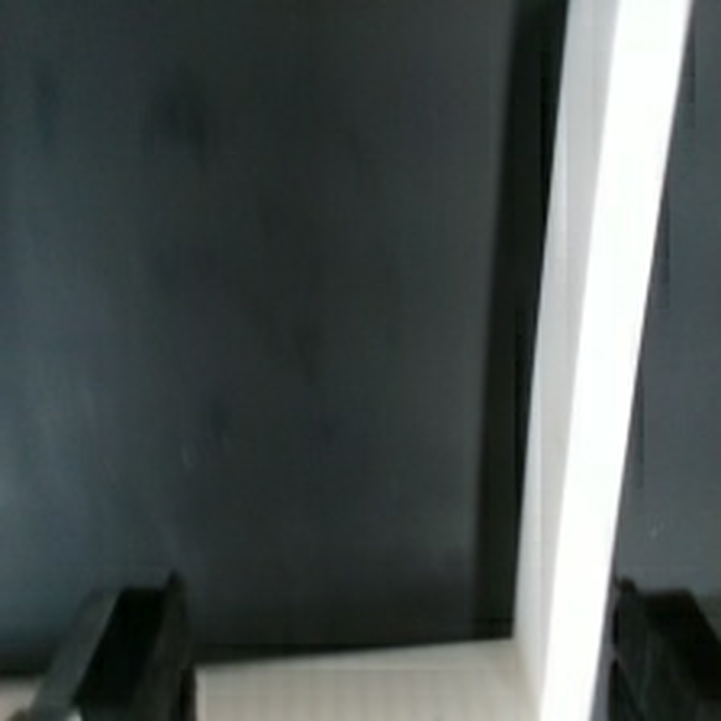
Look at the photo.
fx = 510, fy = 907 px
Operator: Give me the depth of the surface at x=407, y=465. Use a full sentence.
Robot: Relative to the camera, the surface at x=407, y=465 sits at a depth of 20.3 cm.
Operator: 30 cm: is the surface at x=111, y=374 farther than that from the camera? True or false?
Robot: False.
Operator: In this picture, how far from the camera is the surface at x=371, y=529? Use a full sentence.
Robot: The distance from the camera to the surface at x=371, y=529 is 20.8 cm.
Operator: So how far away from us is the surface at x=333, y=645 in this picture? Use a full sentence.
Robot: Measured from the camera, the surface at x=333, y=645 is 22.0 cm away.
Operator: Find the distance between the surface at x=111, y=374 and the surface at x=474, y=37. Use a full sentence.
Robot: The estimated distance from the surface at x=474, y=37 to the surface at x=111, y=374 is 14.4 cm.
